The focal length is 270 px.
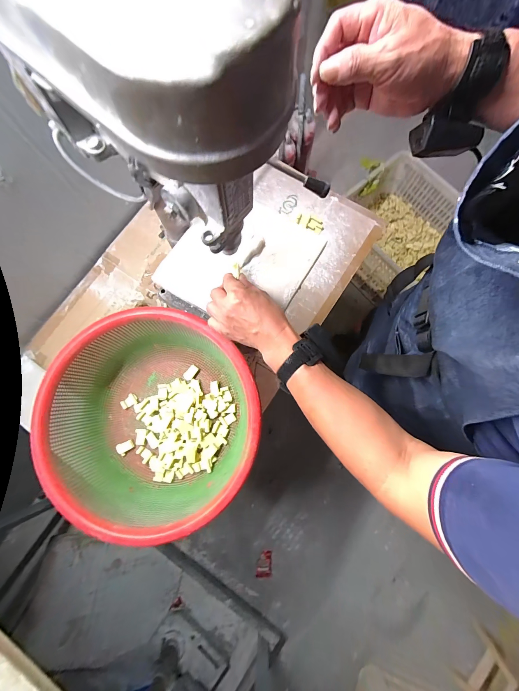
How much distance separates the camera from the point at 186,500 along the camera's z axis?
21.95 inches

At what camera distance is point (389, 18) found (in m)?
0.23

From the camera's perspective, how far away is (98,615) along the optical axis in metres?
1.00

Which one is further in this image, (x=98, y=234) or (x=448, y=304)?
(x=98, y=234)

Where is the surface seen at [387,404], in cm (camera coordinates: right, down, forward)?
(22.5, 10.4, 46.9)

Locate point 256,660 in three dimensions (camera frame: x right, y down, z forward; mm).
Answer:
(-13, 1144, 963)

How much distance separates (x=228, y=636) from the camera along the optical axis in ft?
3.28

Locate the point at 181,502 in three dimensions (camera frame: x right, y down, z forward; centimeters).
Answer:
(-16.1, 32.8, 55.4)

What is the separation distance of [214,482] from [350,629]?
94.6 cm

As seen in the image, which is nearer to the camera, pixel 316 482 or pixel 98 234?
pixel 98 234

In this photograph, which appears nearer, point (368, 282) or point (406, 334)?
point (406, 334)

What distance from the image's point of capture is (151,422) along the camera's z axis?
632 mm

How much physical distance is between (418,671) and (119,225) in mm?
1782

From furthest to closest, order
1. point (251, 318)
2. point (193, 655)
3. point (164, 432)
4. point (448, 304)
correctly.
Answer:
point (193, 655) → point (164, 432) → point (251, 318) → point (448, 304)

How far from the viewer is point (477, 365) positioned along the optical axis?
207mm

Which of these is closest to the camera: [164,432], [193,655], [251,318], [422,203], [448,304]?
[448,304]

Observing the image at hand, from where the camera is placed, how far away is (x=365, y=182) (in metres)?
1.10

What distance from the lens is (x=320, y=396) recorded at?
31.6cm

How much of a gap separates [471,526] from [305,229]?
0.72 meters

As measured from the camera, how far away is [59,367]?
52.3 cm

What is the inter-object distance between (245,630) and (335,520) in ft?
1.74

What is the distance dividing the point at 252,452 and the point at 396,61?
53.2 cm

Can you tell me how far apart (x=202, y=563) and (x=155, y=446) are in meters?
0.78
